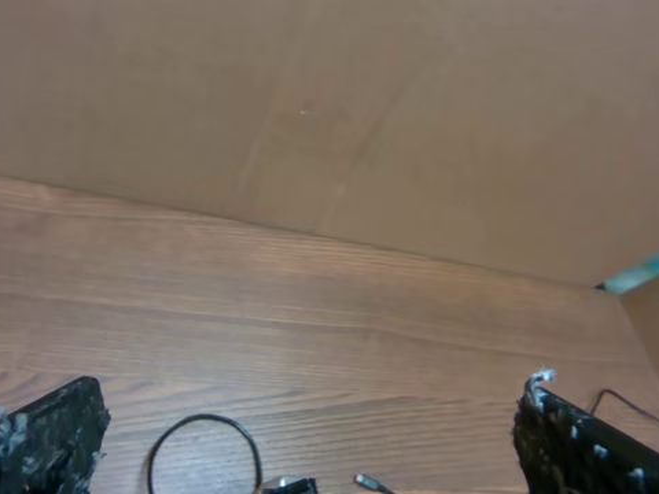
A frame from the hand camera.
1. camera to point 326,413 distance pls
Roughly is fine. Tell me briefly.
Approximately 0.57 m.
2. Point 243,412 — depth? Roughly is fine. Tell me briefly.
About 0.53 m.
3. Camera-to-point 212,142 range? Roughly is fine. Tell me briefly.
Looks like 0.56 m.
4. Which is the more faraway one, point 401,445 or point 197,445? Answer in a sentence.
That's point 401,445.
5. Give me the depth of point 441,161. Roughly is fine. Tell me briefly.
Looks like 0.62 m.
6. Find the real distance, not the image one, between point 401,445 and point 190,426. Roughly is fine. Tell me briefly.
0.28 m
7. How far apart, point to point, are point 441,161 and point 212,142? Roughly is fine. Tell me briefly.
Approximately 0.31 m.
